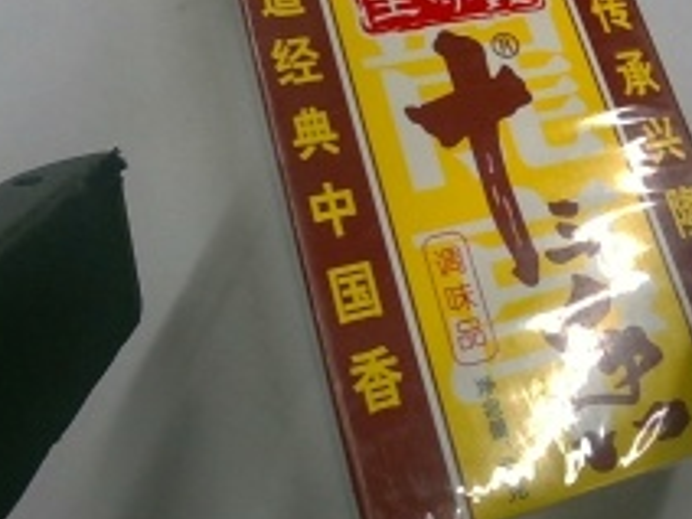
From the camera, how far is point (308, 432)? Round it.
10 cm, roughly.
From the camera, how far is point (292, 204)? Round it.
9 cm, roughly.
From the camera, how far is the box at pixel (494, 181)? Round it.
9 cm, roughly.
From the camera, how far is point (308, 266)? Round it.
9 cm, roughly.
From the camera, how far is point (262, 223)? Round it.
11 cm, roughly.
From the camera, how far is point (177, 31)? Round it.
12 cm, roughly.
